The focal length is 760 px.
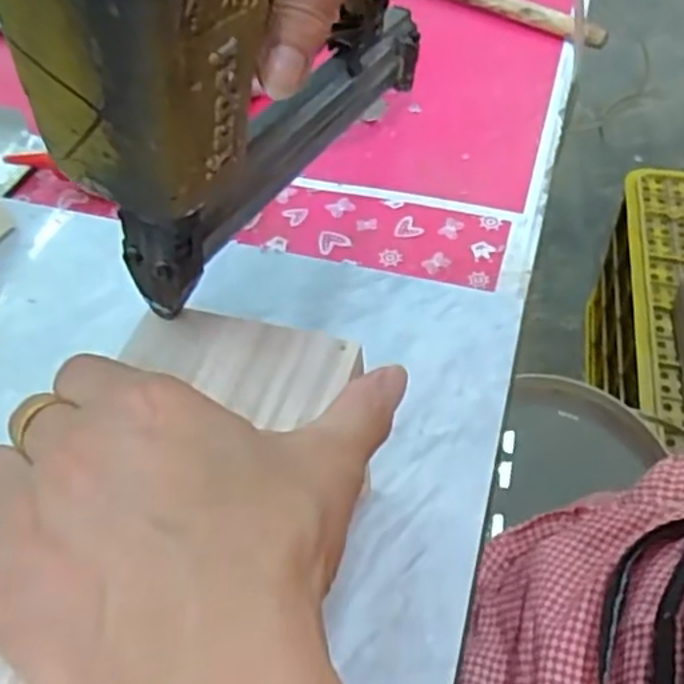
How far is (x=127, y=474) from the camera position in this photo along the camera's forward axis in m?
0.223

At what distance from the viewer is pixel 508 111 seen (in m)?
0.608

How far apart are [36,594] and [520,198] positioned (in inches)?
16.21

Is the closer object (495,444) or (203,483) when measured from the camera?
(203,483)

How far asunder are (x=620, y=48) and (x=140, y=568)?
196.4cm

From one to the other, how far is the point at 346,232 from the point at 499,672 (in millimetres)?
285

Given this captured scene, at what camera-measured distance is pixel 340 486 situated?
0.235 metres

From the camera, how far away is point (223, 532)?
0.203m

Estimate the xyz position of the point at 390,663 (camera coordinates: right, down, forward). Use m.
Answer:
(0.022, 0.136, 0.340)

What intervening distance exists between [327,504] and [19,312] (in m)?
0.319

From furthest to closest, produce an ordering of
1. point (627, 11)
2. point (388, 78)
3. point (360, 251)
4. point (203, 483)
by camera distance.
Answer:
point (627, 11) > point (360, 251) > point (388, 78) > point (203, 483)

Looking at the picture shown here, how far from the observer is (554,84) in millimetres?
631

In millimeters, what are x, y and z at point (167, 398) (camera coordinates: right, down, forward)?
(-53, 17, 246)

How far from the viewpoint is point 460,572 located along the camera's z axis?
36.3 centimetres

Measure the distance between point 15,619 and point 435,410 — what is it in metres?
0.241

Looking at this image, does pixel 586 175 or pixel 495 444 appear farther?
pixel 586 175

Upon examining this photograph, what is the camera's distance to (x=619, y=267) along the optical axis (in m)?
1.099

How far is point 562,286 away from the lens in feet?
4.406

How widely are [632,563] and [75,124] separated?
0.286 metres

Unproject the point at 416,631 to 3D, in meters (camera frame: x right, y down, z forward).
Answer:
(0.034, 0.126, 0.347)

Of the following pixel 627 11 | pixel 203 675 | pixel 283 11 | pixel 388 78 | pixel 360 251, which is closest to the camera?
pixel 203 675

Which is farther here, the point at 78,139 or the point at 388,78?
the point at 388,78

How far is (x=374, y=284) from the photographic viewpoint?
0.475m
